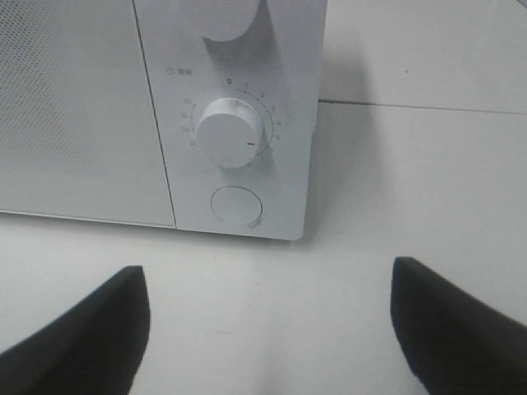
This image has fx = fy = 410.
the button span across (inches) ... 1.4
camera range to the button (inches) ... 10.9
